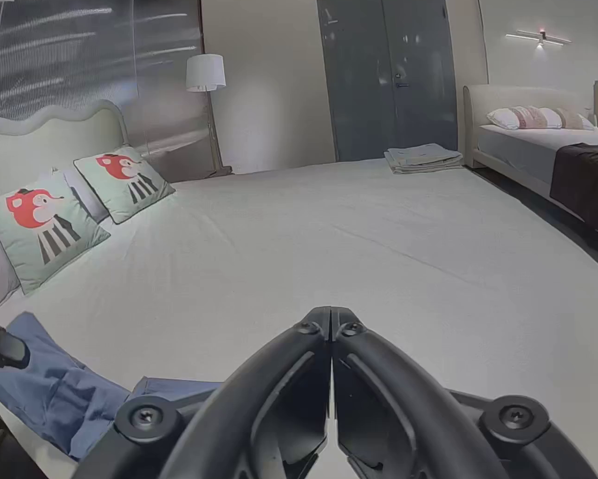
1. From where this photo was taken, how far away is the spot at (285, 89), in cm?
254.3 centimeters
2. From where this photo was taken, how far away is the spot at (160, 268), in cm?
61.6 centimeters
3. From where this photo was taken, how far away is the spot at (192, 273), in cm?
57.7 centimeters
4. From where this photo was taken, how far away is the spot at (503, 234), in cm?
46.8 centimeters
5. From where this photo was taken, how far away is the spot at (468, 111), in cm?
218.7 centimeters
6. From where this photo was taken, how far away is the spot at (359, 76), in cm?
235.5 centimeters
